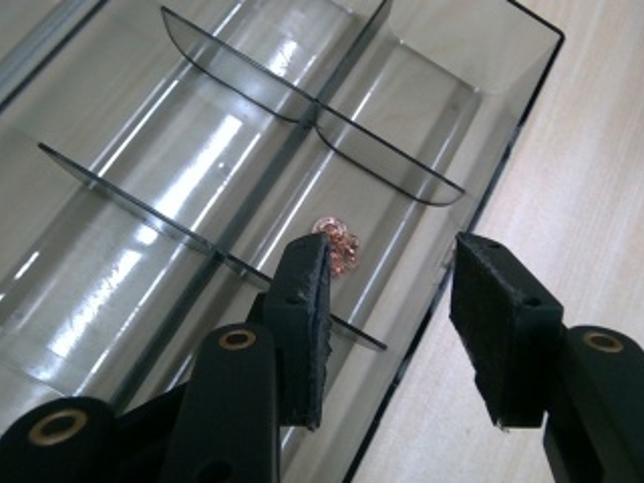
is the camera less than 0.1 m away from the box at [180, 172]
no
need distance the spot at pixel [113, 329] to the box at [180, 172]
Estimated: 0.059 m.
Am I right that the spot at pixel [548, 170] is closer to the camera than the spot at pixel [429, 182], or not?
no
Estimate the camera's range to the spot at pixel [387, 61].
The camera is 0.186 m from the spot at pixel [387, 61].
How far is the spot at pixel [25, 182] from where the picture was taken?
That's 0.155 m.
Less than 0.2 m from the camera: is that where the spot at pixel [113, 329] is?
yes
